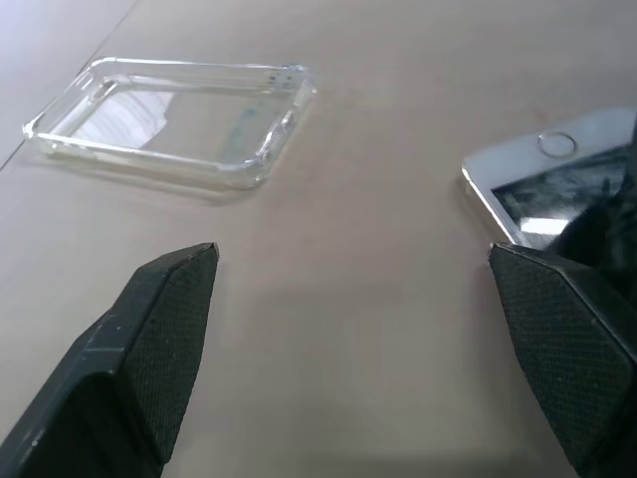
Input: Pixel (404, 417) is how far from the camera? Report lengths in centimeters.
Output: 8.1 cm
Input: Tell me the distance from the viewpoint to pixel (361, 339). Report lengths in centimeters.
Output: 9.1 cm
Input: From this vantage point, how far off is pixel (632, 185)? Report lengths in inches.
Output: 3.8 in
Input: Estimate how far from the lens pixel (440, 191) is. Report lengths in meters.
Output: 0.114 m
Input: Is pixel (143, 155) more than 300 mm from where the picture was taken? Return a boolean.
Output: False
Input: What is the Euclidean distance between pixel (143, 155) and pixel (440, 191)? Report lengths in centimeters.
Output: 10.3 cm
